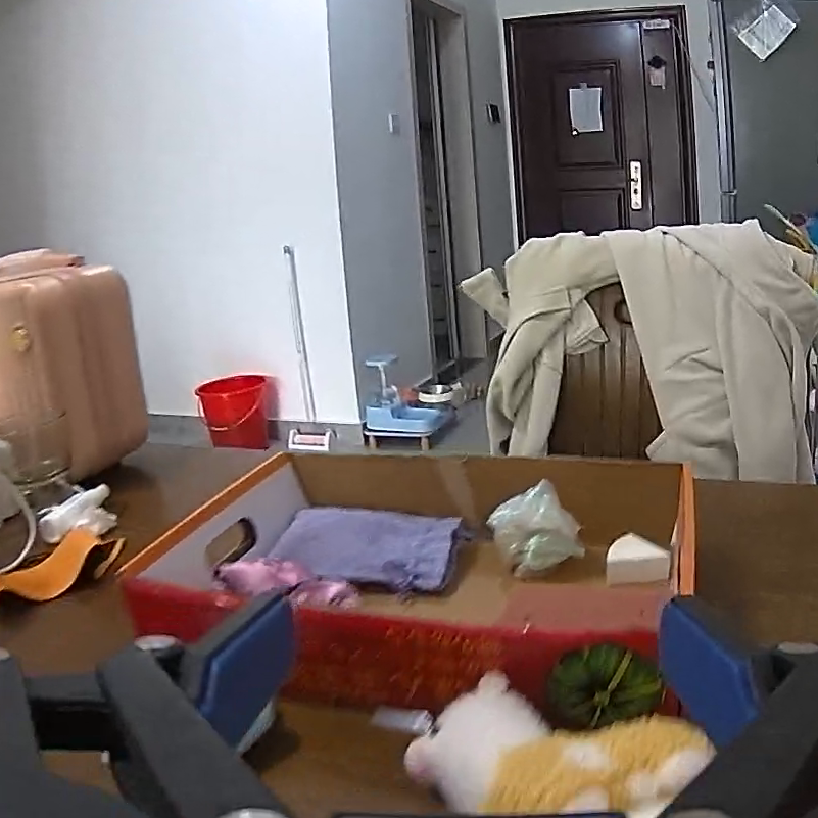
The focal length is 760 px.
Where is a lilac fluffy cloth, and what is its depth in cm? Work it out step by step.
Pixel: (361, 546)
Opposite edges: (278, 540), (453, 557)
Size in the image = sqrt((453 - 278)^2 + (557 - 540)^2) = 176 px
Physical size: about 12.7 cm
Depth = focal length * physical size / size in the image = 760 * 12.7 / 176 = 54.8 cm
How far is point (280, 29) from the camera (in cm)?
265.9
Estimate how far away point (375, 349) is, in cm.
321.6
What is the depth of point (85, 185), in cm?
319.9
